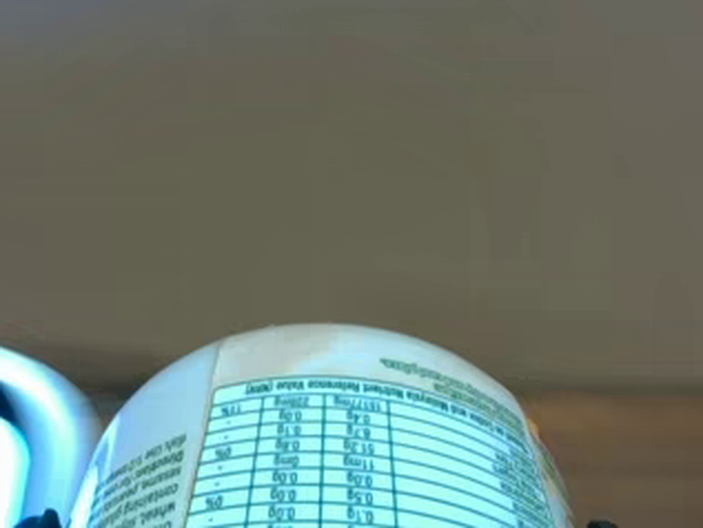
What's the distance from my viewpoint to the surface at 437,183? 22.2 centimetres
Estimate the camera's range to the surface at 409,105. 20.1 centimetres
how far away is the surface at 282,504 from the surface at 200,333 18.2 centimetres
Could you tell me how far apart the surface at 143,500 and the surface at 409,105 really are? 15.0 centimetres
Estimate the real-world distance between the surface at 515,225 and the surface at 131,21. 13.5 centimetres
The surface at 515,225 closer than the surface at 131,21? No
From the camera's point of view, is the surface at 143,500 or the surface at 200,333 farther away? The surface at 200,333
